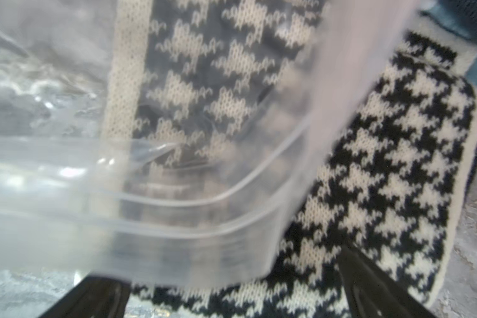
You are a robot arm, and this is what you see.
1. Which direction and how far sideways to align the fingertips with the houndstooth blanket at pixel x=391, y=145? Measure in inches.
4.1 inches to the right
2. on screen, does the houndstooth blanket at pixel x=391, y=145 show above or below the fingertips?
above
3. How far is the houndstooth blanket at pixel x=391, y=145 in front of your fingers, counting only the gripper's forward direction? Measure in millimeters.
67 millimeters
